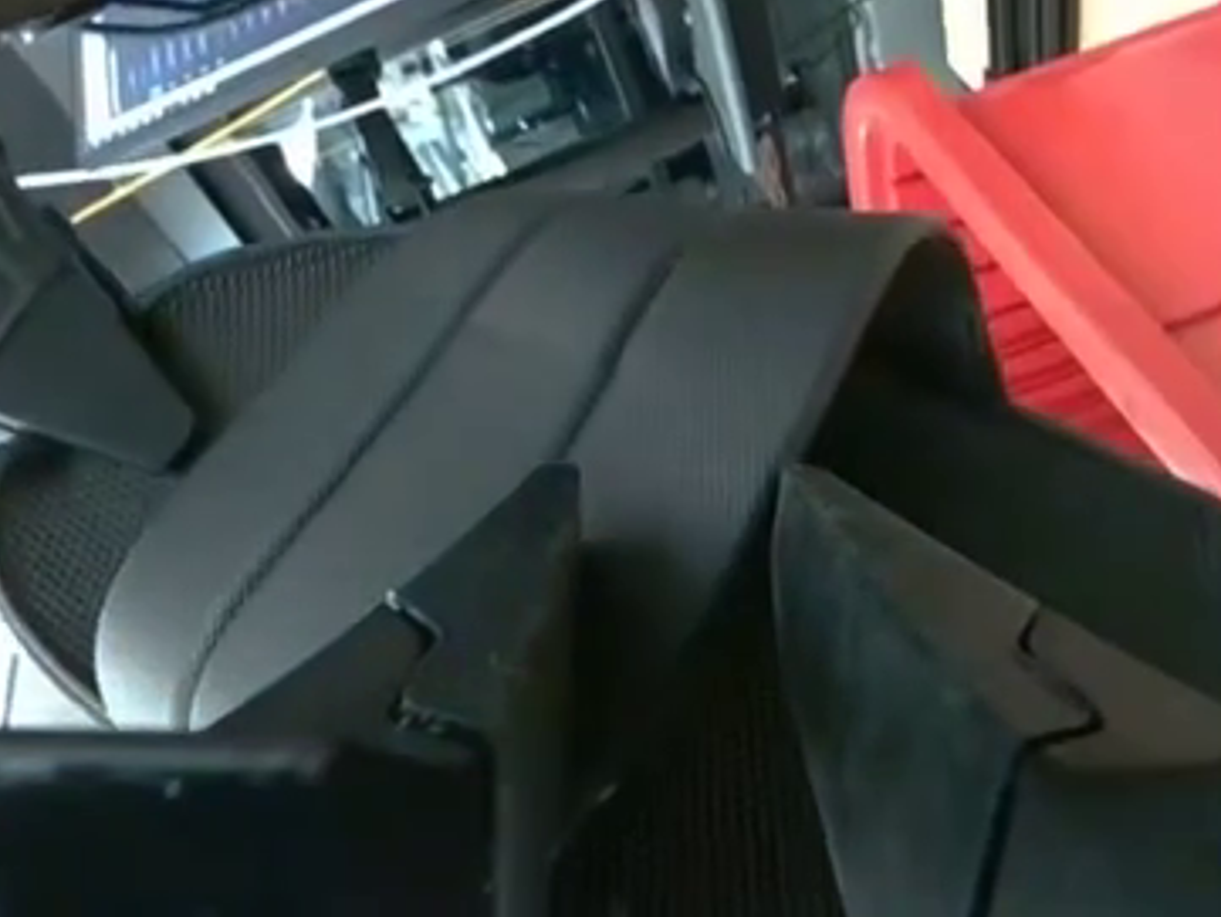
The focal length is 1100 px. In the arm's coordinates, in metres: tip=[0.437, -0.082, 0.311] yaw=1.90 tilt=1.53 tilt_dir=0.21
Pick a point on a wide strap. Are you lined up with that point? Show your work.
Wide strap: at (603, 384)
Going straight down, the gripper lands at: (678, 513)
Offset right in the picture: about -0.011 m
Offset up in the picture: about -0.016 m (measured in the arm's xy plane; from this camera angle, the point appears above the landing spot)
Picture right, in the arm's axes = (cos(yaw), sin(yaw)) = (cos(1.90), sin(1.90)) = (-0.323, 0.946)
Picture up, in the arm's axes = (-sin(yaw), cos(yaw)) = (-0.946, -0.323)
Move = offset right * picture right + offset up * picture up = -0.011 * (-0.323, 0.946) + (-0.016) * (-0.946, -0.323) = (0.019, -0.005) m
New position = tip + move = (0.437, -0.082) + (0.019, -0.005) = (0.456, -0.087) m
Length of the move = sqrt(0.019^2 + (-0.005)^2) = 0.01965 m
Lined up (within 0.02 m)? 0.01965 < 0.02, so yes
